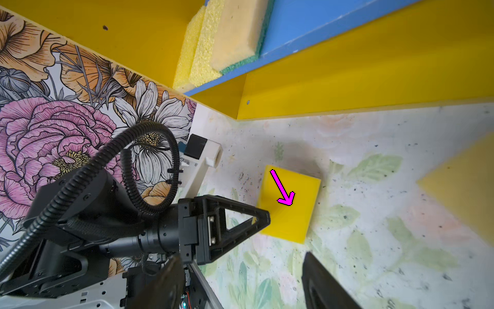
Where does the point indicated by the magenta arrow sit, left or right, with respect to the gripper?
right
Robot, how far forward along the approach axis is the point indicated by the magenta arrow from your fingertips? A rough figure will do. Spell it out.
twelve centimetres
